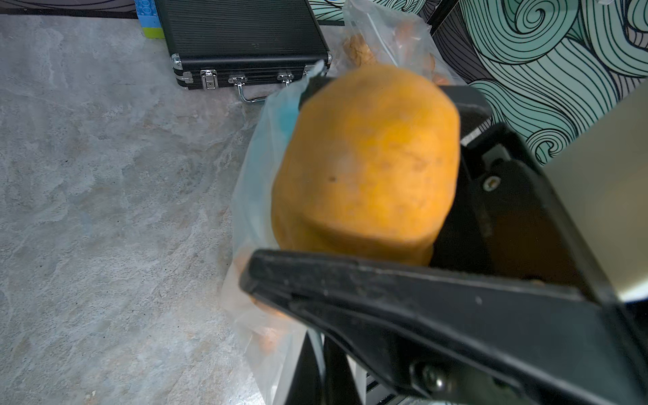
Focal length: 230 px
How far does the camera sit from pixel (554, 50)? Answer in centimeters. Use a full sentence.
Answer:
The camera sees pixel (554, 50) at a depth of 52.1 cm.
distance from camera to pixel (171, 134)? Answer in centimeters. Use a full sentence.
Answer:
The range from the camera to pixel (171, 134) is 38.8 cm.
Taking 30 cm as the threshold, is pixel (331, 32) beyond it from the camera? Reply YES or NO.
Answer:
YES
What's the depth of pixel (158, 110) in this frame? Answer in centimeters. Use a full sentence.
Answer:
Along the camera's viewing axis, pixel (158, 110) is 39.3 cm out.
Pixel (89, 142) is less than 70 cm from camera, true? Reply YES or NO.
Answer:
YES
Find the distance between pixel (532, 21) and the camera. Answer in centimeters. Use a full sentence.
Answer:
The depth of pixel (532, 21) is 53.9 cm.
